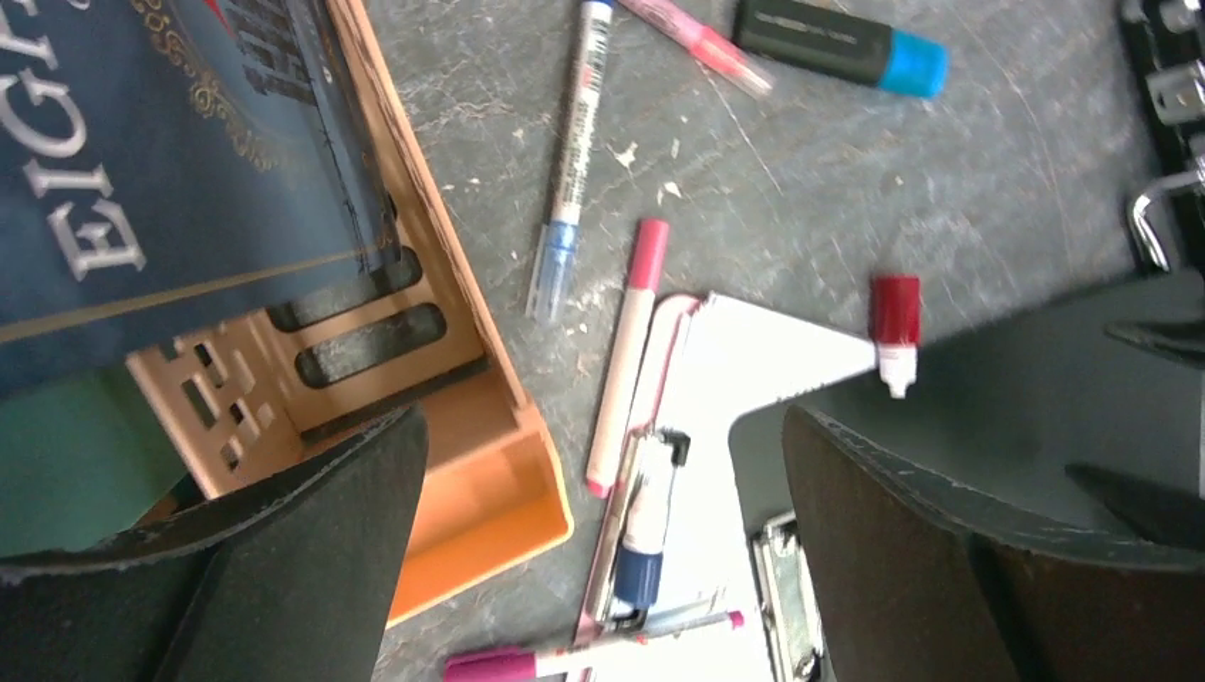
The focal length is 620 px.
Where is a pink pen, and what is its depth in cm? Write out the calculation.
Location: (627, 357)
Opposite edges: (594, 495), (656, 219)
Size in pixels = sqrt((656 - 594)^2 + (495 - 219)^2) = 283 px
Actual size ≈ 12.3 cm
Depth = focal length * actual size / size in pixels = 620 * 12.3 / 283 = 26.9 cm
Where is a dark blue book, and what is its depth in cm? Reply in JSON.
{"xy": [144, 171], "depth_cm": 11.5}
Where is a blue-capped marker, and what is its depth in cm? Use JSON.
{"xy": [645, 527], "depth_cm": 26.7}
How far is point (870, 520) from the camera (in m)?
0.099
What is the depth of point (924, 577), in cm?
8.2
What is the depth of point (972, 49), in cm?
30.6
